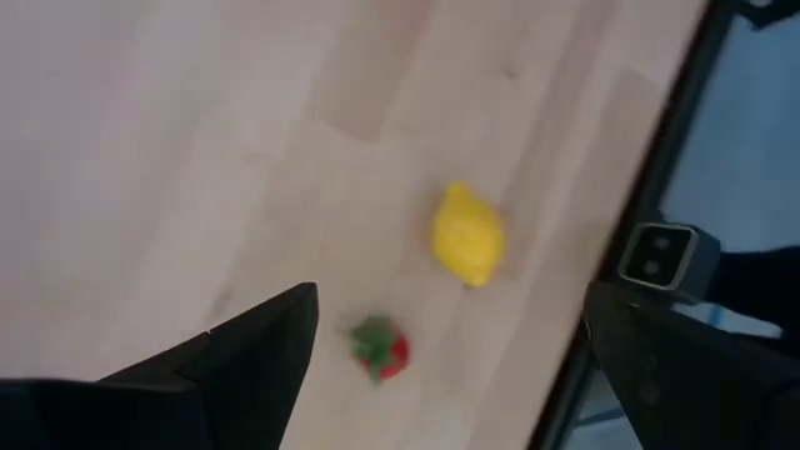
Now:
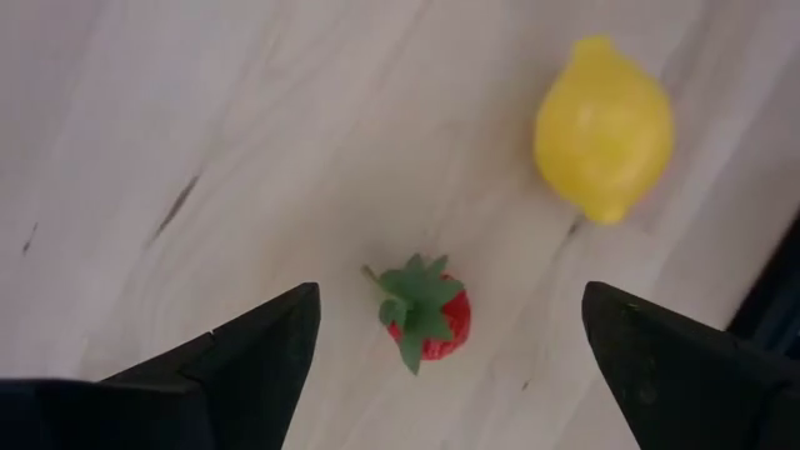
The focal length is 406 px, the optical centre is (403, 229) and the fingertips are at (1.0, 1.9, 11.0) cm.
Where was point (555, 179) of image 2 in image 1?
[444, 265]
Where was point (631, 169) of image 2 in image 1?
[483, 257]
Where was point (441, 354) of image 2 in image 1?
[392, 376]
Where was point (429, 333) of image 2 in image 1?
[385, 363]
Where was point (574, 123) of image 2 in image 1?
[450, 231]
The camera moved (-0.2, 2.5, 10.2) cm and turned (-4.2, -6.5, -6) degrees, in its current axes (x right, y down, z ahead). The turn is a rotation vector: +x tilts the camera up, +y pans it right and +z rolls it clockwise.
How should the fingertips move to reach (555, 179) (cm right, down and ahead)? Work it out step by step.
In image 1: (444, 265)
Lens distortion: small
Without the rotation = (444, 265) rotated by (4.2, 6.5, 6) degrees = (488, 242)
Parallax in x = 488 - 555 = -67 px
Pixels from centre = 488 - 403 = 85 px
Depth = (focal length * move right - pixels from centre * move ahead) / parallax = (406 * (-0.2) - 85 * 10.2) / (-67) = (-81.2 - 867) / (-67) = -948.2 / (-67) = 14.2 cm
Right of the camera = (x - centre x) * depth / focal length = (555 - 403) * 14.2 / 406 = 5.3 cm
Down from the camera = (y - centre y) * depth / focal length = (179 - 229) * 14.2 / 406 = -1.7 cm
Offset = (right, down, depth) - fingertips = (5.3, -1.7, 14.2) - (1.0, 1.9, 11.0) = (4.3, -3.6, 3.2) cm
Between the fingers? no
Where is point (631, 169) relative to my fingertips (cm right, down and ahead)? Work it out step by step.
In image 1: (483, 257)
Lens distortion: small
Without the rotation = (483, 257) rotated by (4.2, 6.5, 6) degrees = (530, 238)
Parallax in x = 530 - 631 = -101 px
Pixels from centre = 530 - 403 = 127 px
Depth = (focal length * move right - pixels from centre * move ahead) / parallax = (406 * (-0.2) - 127 * 10.2) / (-101) = (-81.2 - 1295.4) / (-101) = -1376.6 / (-101) = 13.6 cm
Right of the camera = (x - centre x) * depth / focal length = (631 - 403) * 13.6 / 406 = 7.6 cm
Down from the camera = (y - centre y) * depth / focal length = (169 - 229) * 13.6 / 406 = -2.0 cm
Offset = (right, down, depth) - fingertips = (7.6, -2.0, 13.6) - (1.0, 1.9, 11.0) = (6.6, -3.9, 2.6) cm
Between the fingers? no
